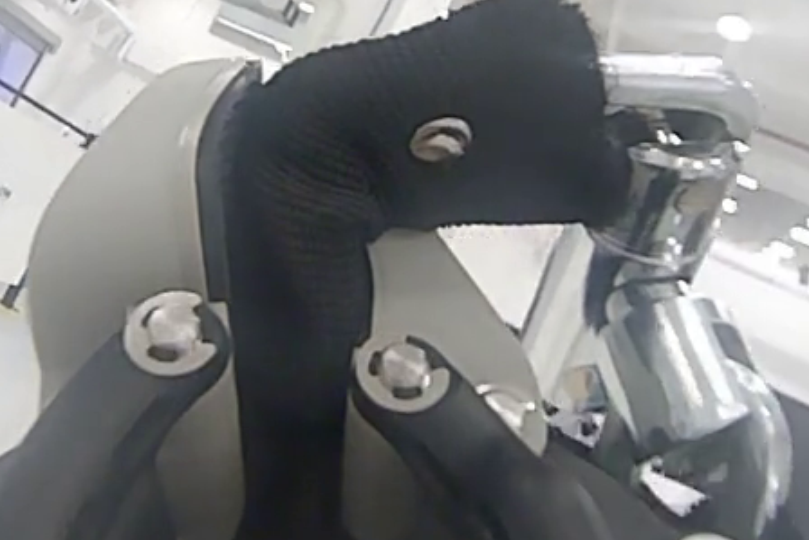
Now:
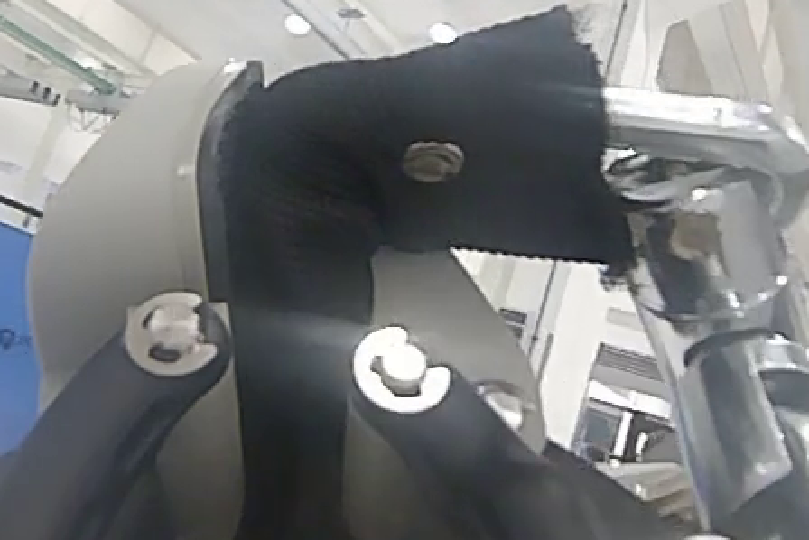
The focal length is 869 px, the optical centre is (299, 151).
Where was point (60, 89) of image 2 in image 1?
out of view
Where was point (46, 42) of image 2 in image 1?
out of view
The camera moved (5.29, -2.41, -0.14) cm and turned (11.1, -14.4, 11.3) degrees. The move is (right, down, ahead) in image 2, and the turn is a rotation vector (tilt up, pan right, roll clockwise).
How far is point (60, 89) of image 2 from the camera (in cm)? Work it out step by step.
Same point in image 1: out of view, so can't triangulate
Depth ≈ 880.7 cm
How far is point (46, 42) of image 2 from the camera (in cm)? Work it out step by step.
Same point in image 1: out of view, so can't triangulate
Depth ≈ 860.6 cm
